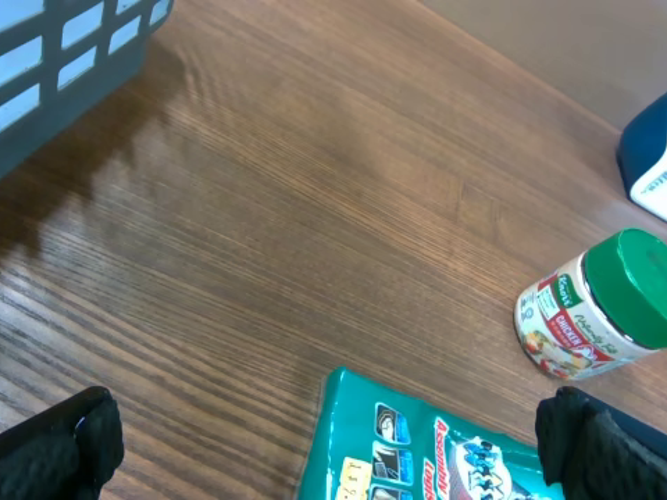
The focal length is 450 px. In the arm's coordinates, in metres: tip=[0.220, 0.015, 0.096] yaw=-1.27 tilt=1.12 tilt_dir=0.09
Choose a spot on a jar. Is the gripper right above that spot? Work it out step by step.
Jar: at (617, 306)
Where the gripper would land: (220, 483)
Gap right in the image ≈ 0.179 m
Gap up in the image ≈ 0.086 m
Image right, in the arm's axes = (cos(yaw), sin(yaw)) = (cos(-1.27), sin(-1.27)) = (0.296, -0.955)
Image up, in the arm's axes = (-sin(yaw), cos(yaw)) = (0.955, 0.296)
Move = gap right × image right + gap up × image up = 0.179 × (0.296, -0.955) + 0.086 × (0.955, 0.296) = (0.135, -0.145) m
Goal = tip + move = (0.220, 0.015) + (0.135, -0.145) = (0.355, -0.130) m
Distance to move = √(0.135² + (-0.145)²) = 0.198 m
Lined up (within 0.02 m)? 0.198 ≥ 0.02, so no
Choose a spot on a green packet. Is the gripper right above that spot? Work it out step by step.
Green packet: at (398, 450)
Where the gripper would land: (220, 483)
Gap right in the image ≈ 0.071 m
Gap up in the image ≈ 0.015 m
Image right, in the arm's axes = (cos(yaw), sin(yaw)) = (cos(-1.27), sin(-1.27)) = (0.296, -0.955)
Image up, in the arm's axes = (-sin(yaw), cos(yaw)) = (0.955, 0.296)
Move = gap right × image right + gap up × image up = 0.071 × (0.296, -0.955) + 0.015 × (0.955, 0.296) = (0.035, -0.063) m
Goal = tip + move = (0.220, 0.015) + (0.035, -0.063) = (0.255, -0.048) m
Distance to move = √(0.035² + (-0.063)²) = 0.072 m
Lined up (within 0.02 m)? 0.072 ≥ 0.02, so no
